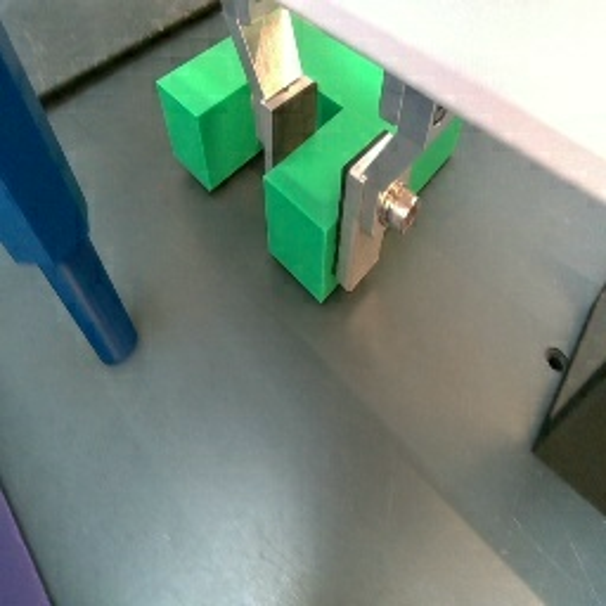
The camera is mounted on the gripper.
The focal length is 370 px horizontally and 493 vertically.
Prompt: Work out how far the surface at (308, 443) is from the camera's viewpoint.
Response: 0.121 m

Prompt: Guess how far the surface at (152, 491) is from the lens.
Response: 0.115 m

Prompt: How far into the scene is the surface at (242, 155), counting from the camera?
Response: 0.183 m

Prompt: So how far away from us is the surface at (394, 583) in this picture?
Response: 0.102 m

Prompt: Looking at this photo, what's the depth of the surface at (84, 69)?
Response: 0.226 m

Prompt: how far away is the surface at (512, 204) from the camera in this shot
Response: 0.170 m

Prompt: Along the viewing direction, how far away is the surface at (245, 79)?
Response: 0.182 m

